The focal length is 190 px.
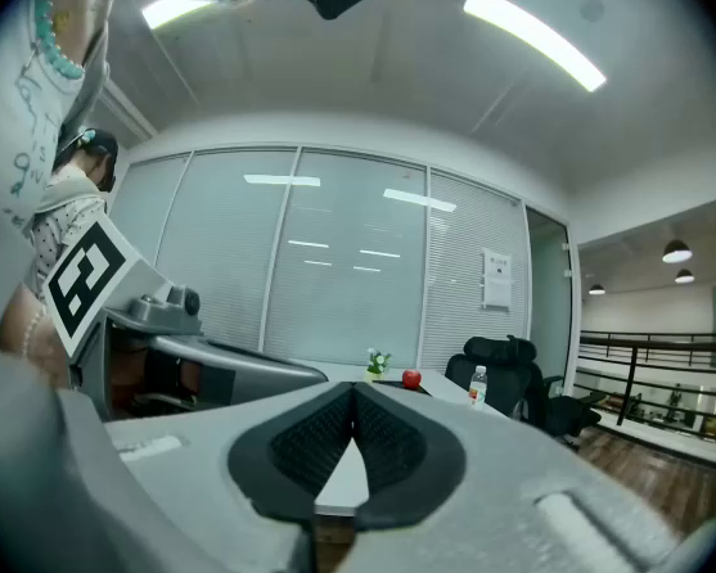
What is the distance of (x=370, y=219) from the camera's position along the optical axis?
4.653ft

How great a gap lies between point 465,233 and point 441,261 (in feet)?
1.210

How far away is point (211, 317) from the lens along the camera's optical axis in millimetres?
1221

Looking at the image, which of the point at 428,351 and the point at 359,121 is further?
the point at 359,121

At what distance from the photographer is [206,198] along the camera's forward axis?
51.01 inches

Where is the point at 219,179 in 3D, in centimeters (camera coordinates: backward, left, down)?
(-132.3, 118.7, -91.8)

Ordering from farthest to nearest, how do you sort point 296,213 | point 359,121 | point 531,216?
point 531,216
point 359,121
point 296,213

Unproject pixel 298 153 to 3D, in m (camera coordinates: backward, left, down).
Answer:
(-1.392, 0.492, -1.109)

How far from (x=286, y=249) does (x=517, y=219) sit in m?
2.180

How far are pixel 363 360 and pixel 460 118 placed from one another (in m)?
2.671

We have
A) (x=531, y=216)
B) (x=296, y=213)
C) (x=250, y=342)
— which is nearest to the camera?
(x=250, y=342)

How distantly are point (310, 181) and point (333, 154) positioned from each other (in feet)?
1.093

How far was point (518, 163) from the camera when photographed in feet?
5.366

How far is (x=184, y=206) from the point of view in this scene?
1.266m

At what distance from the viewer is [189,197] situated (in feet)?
4.192

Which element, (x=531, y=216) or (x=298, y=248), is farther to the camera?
(x=531, y=216)

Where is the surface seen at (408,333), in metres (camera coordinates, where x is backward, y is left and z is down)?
(-1.367, -0.364, 0.342)

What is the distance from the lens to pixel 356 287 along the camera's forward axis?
1362 mm

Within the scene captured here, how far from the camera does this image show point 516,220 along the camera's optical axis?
5.166ft

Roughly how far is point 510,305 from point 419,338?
3.065 ft

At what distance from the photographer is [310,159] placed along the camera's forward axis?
1.420 m

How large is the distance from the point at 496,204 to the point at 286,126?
6.983ft

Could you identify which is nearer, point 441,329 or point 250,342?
point 250,342
